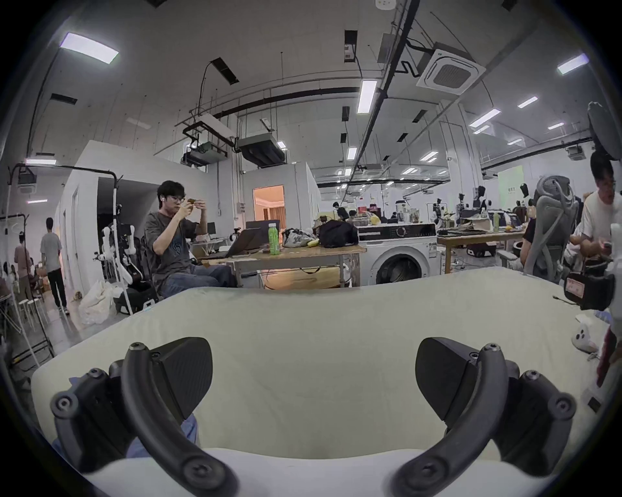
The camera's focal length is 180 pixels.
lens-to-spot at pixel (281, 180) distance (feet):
19
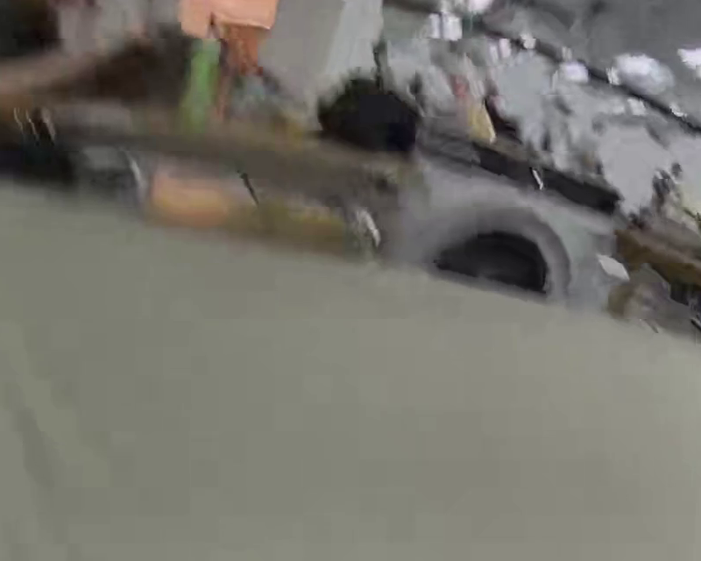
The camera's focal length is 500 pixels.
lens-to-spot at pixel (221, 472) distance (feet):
1
